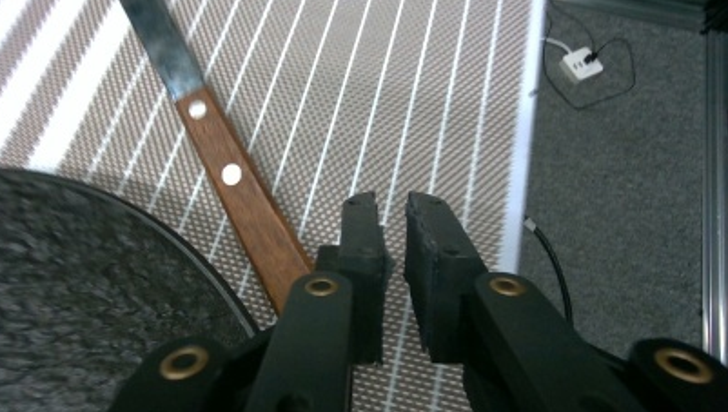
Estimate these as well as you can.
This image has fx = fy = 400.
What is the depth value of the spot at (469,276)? 73mm
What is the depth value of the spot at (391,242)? 116mm
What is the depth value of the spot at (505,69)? 150mm
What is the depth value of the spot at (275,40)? 151mm
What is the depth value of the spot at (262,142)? 138mm
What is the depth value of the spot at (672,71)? 902mm
